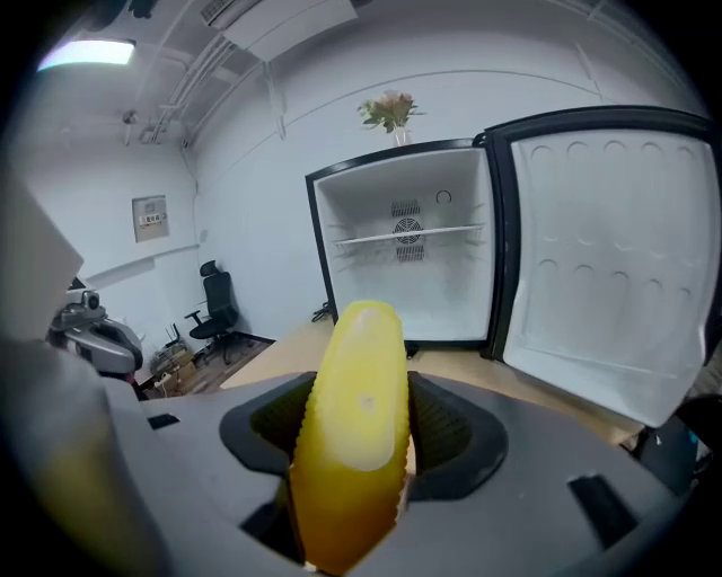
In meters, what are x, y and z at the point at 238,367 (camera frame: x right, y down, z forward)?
(-1.352, 0.864, 1.533)

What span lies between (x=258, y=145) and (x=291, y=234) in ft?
3.15

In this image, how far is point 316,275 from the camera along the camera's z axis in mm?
1359

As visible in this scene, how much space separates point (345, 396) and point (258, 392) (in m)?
0.05

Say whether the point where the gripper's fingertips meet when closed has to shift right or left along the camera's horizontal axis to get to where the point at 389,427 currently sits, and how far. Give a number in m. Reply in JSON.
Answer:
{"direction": "right", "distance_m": 0.022}

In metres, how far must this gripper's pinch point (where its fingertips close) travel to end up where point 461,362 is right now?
0.38

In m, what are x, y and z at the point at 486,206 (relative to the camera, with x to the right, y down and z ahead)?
(0.245, -0.163, 0.273)

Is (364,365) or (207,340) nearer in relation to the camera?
(364,365)

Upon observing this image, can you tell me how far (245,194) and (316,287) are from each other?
1.20 meters

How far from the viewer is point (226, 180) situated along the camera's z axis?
1.40 m

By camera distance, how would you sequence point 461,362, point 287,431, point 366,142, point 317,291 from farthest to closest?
1. point 317,291
2. point 366,142
3. point 461,362
4. point 287,431

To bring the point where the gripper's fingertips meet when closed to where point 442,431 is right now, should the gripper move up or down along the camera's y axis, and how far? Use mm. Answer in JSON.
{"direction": "down", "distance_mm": 18}

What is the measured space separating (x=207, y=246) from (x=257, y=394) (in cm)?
283.7

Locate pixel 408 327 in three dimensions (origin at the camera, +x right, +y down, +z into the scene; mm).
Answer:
(129, 106, 455)

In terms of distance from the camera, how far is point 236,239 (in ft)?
5.20

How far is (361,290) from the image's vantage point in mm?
591

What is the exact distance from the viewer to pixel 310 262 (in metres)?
1.34

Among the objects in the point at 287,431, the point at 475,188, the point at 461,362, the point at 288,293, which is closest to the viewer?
the point at 287,431

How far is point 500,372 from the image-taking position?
0.30 metres

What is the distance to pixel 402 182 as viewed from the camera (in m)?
0.41

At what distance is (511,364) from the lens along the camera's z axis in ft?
0.76

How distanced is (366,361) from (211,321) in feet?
8.28

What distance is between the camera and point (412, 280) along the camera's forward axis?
571 millimetres

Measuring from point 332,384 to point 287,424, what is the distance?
1.34 inches

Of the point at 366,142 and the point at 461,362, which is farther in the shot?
the point at 366,142

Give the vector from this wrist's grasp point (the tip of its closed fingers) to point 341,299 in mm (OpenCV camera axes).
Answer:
(-49, -26, 348)

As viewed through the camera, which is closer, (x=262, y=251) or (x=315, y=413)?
(x=315, y=413)
